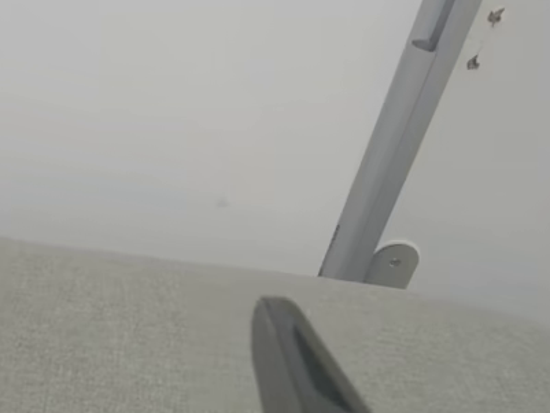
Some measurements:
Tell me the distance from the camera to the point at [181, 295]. about 39.1cm
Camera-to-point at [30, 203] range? about 55.3cm
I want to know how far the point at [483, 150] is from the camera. about 68.9cm
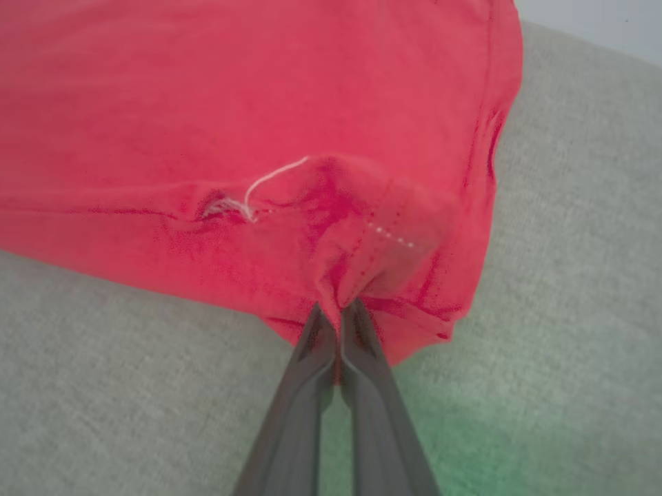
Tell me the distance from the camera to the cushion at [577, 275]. about 13.3cm
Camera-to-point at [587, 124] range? about 17.2cm
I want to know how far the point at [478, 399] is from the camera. about 11.4cm
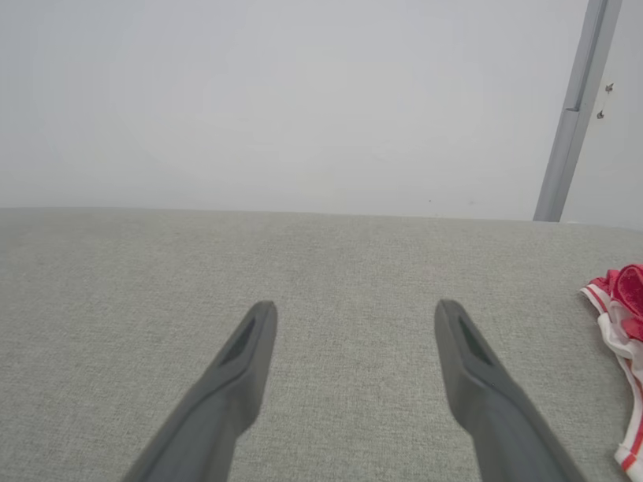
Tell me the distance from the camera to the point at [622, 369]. about 23.3cm
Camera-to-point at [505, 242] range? about 38.1cm
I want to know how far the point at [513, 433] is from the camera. about 6.5cm
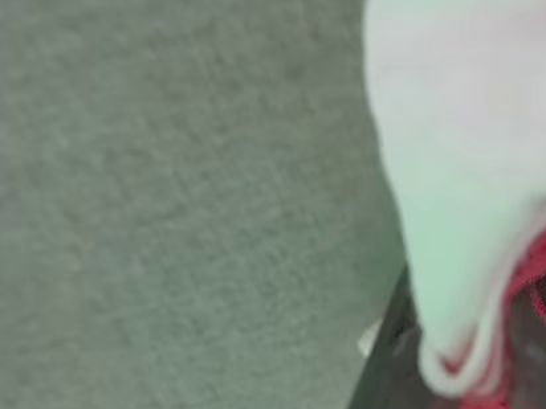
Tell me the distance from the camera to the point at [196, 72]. about 9.6cm
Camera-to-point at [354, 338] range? about 11.7cm
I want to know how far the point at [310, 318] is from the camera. about 11.7cm
